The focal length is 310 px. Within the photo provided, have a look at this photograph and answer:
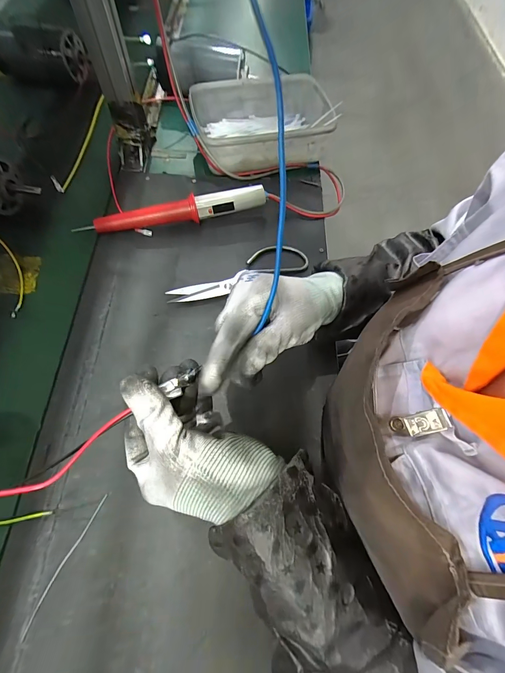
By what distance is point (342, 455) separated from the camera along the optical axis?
9.61 inches

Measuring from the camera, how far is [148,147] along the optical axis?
54.0 centimetres

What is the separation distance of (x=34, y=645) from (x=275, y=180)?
647mm

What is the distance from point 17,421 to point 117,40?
489 mm

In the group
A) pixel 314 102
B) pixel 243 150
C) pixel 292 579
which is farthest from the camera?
pixel 314 102

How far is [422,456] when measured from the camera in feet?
0.576

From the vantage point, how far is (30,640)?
0.275 metres

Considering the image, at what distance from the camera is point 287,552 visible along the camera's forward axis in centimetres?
19.2

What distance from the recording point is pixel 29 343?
1.316 ft

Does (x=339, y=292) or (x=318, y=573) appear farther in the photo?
(x=339, y=292)

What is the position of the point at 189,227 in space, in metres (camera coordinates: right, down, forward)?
(-0.096, -0.167, 0.478)

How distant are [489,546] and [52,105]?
2.972ft

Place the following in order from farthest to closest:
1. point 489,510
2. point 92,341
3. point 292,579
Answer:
1. point 92,341
2. point 292,579
3. point 489,510

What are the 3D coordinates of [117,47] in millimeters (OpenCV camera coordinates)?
(-176, -376, 409)

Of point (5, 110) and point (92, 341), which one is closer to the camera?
point (92, 341)

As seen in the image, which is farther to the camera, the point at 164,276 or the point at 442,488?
the point at 164,276

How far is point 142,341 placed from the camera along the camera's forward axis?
0.398 meters

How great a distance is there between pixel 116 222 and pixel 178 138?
0.240m

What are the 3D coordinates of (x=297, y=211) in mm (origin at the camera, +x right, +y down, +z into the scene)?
(71, -197, 494)

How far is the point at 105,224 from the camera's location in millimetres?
449

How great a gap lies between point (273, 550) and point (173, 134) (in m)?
0.650

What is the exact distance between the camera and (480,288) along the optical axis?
196 millimetres

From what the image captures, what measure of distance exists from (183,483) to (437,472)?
151 millimetres
